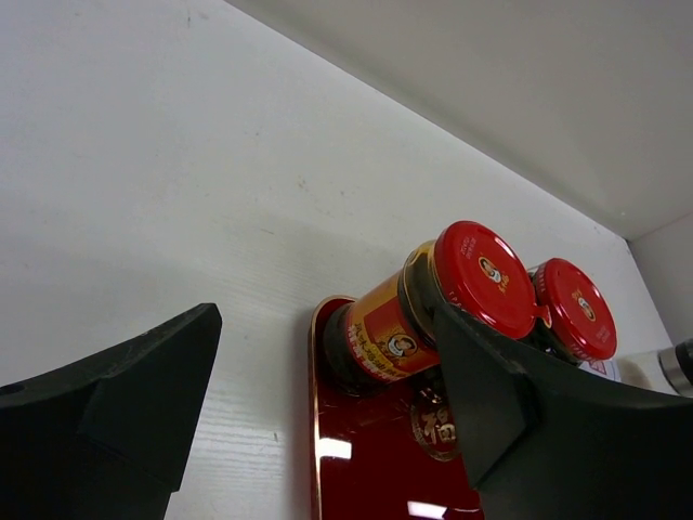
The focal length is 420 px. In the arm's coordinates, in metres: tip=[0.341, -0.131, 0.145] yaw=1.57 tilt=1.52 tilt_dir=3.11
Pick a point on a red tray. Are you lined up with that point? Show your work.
Red tray: pixel (386, 460)
Going straight down, the gripper lands at: (203, 409)
Offset right in the image: about 0.127 m
Offset up in the image: about -0.014 m
Image right, in the arm's axes = (cos(yaw), sin(yaw)) = (cos(1.57), sin(1.57)) = (0.001, 1.000)
Image up, in the arm's axes = (-sin(yaw), cos(yaw)) = (-1.000, 0.001)
Move = offset right * image right + offset up * image up = 0.127 * (0.001, 1.000) + (-0.014) * (-1.000, 0.001) = (0.014, 0.127) m
Goal = tip + move = (0.341, -0.131) + (0.014, 0.127) = (0.355, -0.004) m
Length of the move = sqrt(0.014^2 + 0.127^2) = 0.128 m
Lined up (within 0.02 m)? 0.128 >= 0.02, so no
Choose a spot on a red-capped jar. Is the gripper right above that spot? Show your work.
Red-capped jar: pixel (379, 341)
Going straight down, the gripper lands at: (203, 409)
Offset right in the image: about 0.071 m
Offset up in the image: about 0.031 m
Image right, in the arm's axes = (cos(yaw), sin(yaw)) = (cos(1.57), sin(1.57)) = (0.001, 1.000)
Image up, in the arm's axes = (-sin(yaw), cos(yaw)) = (-1.000, 0.001)
Move = offset right * image right + offset up * image up = 0.071 * (0.001, 1.000) + 0.031 * (-1.000, 0.001) = (-0.031, 0.071) m
Goal = tip + move = (0.341, -0.131) + (-0.031, 0.071) = (0.310, -0.060) m
Length of the move = sqrt((-0.031)^2 + 0.071^2) = 0.077 m
Lined up (within 0.02 m)? 0.077 >= 0.02, so no
